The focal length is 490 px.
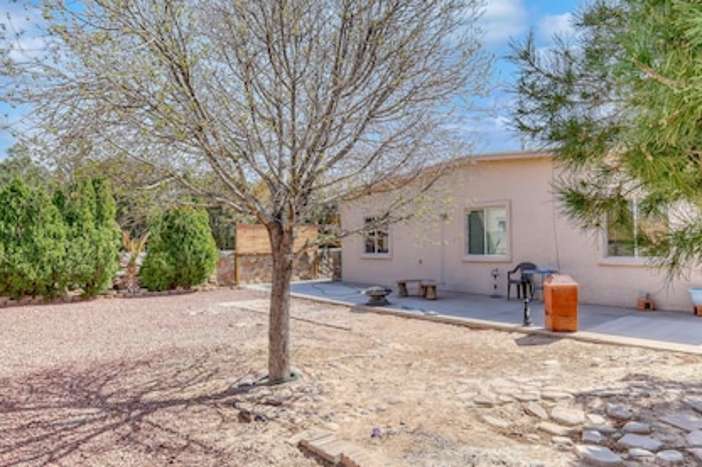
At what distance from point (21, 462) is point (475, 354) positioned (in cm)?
529

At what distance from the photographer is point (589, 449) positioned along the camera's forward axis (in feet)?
12.7

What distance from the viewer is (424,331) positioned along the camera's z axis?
8.99 meters

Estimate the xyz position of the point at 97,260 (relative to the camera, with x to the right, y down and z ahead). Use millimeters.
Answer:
(-7038, 757, 14649)

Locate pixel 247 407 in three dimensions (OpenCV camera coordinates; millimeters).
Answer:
(-1034, 1777, 5180)

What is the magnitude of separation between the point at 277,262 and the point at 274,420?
1.73 metres

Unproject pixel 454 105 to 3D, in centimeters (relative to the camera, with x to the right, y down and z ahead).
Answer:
(131, -159, 604)

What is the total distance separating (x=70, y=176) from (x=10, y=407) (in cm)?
264

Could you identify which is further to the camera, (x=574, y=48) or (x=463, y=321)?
(x=463, y=321)

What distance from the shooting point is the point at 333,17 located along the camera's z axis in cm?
515

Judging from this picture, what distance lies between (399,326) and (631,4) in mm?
7262

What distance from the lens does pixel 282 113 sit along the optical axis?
527 cm

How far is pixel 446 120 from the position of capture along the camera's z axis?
6.11m

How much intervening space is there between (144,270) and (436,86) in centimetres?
1297

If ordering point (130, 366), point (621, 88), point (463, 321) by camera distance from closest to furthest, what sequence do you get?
point (621, 88) < point (130, 366) < point (463, 321)

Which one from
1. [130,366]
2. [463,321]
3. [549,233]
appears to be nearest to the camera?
[130,366]

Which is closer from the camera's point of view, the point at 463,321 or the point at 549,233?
the point at 463,321

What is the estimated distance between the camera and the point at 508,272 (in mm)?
12053

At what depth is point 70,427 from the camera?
496 cm

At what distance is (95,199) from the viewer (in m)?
14.9

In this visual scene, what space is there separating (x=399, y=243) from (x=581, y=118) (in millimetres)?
10445

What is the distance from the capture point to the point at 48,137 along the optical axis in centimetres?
469

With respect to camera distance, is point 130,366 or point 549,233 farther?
point 549,233
